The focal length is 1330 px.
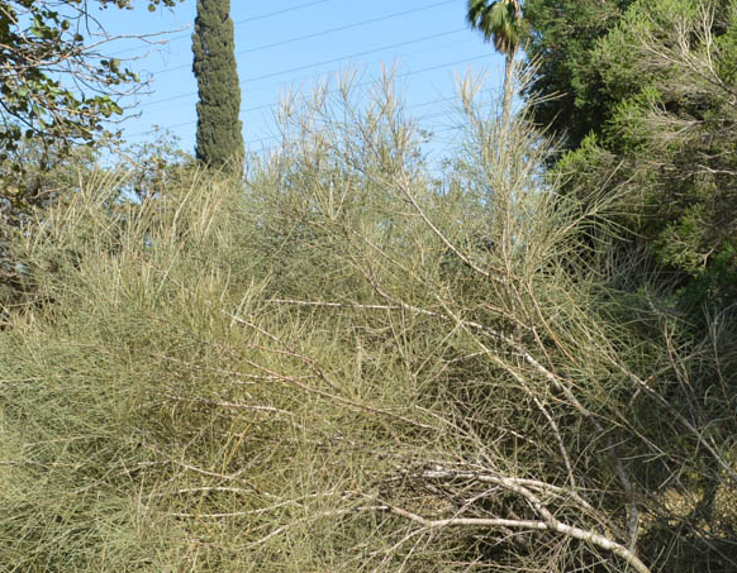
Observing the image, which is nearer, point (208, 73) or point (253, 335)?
point (253, 335)

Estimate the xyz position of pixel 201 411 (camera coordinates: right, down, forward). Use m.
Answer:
(-0.67, 0.51, 5.35)

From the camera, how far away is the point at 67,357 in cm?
588

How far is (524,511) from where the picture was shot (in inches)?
215

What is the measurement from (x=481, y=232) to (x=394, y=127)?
33.2 inches

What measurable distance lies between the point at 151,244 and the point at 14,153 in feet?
15.9

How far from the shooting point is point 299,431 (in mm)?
5189

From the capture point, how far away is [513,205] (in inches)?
226

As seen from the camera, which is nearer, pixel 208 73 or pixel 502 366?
pixel 502 366

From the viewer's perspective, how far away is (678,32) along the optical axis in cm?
1507

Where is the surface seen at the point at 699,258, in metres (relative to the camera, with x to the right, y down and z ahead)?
(3.39, -0.28, 13.59)

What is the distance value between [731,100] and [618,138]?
179 cm

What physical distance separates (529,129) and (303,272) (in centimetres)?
121

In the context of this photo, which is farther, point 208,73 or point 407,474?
point 208,73

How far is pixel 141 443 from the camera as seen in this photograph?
212 inches

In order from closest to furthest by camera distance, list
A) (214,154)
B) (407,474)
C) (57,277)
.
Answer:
1. (407,474)
2. (57,277)
3. (214,154)

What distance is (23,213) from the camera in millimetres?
10494

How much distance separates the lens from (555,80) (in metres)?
19.0

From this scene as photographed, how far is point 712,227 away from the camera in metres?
14.3

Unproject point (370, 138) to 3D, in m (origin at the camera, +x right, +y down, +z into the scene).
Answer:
(0.01, -0.69, 6.37)

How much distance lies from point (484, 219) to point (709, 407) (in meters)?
1.29

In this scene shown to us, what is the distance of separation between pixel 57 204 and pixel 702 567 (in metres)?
4.75

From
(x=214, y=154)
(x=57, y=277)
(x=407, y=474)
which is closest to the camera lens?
(x=407, y=474)
